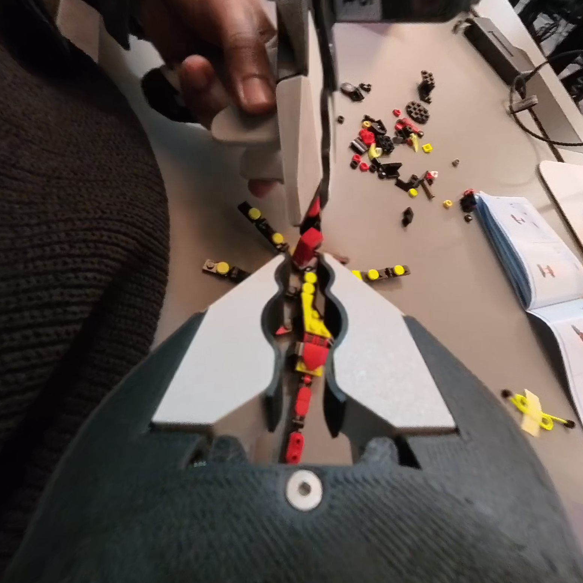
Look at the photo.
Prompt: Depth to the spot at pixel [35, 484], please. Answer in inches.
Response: 4.6 in

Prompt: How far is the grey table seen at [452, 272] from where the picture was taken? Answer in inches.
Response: 10.7 in

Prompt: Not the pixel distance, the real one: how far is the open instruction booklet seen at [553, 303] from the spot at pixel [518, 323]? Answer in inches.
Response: 2.5 in

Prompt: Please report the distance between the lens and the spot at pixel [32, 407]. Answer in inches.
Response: 4.7 in

